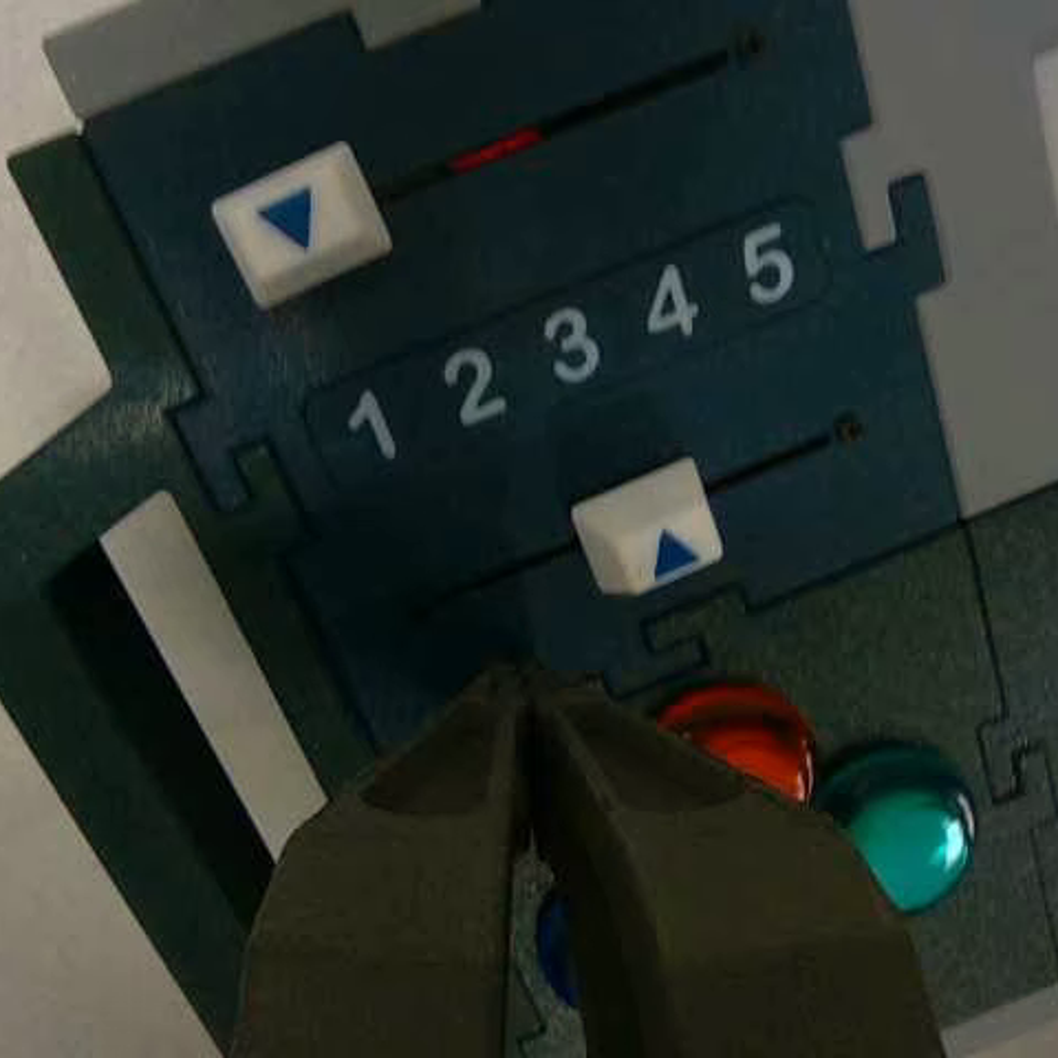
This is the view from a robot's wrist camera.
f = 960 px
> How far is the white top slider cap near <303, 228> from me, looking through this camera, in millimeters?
approximately 111 mm
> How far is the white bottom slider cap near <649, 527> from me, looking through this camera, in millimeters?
approximately 133 mm
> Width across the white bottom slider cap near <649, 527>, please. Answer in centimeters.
approximately 2 cm
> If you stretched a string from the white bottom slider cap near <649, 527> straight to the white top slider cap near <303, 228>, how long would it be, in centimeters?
approximately 6 cm
